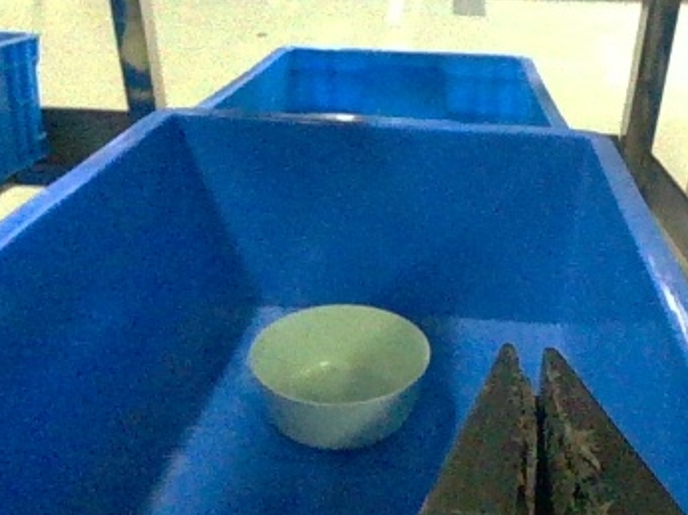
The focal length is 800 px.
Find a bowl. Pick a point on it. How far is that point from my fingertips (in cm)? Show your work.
Where the fingertips would meet: at (526, 372), depth ≈ 10.1 cm
Bowl: at (341, 368), depth ≈ 58.1 cm
Ahead = object depth - fingertip depth = 58.1 - 10.1 = 48.0 cm
Right of the fingertips ≈ -9.3 cm
Down from the fingertips ≈ 10.6 cm
Total distance = √(ahead² + right² + down²) = √(48.0² + (-9.3)² + 10.6²) = 50.0 cm
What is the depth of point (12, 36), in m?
0.998
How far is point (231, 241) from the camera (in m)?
0.653
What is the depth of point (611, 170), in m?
0.549
